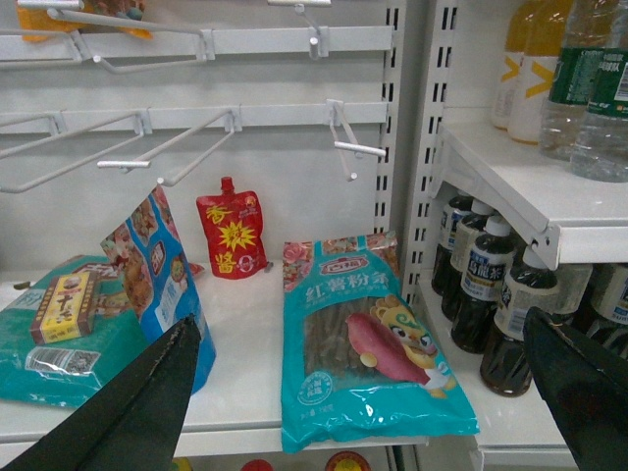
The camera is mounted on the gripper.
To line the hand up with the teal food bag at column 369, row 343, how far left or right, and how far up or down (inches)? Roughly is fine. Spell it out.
Right by two inches / down by eleven inches.

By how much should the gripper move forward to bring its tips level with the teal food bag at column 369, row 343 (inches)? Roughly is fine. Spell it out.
Eleven inches.

